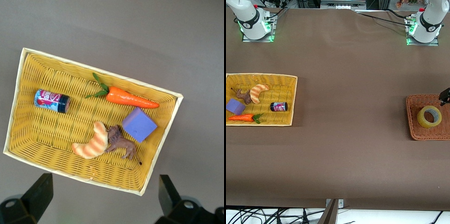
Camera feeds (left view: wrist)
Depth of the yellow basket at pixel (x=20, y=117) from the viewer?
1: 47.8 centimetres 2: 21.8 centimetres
1
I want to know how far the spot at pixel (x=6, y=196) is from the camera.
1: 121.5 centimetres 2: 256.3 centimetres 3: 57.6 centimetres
3
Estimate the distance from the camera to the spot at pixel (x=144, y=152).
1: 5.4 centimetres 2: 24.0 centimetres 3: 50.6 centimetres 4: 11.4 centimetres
3
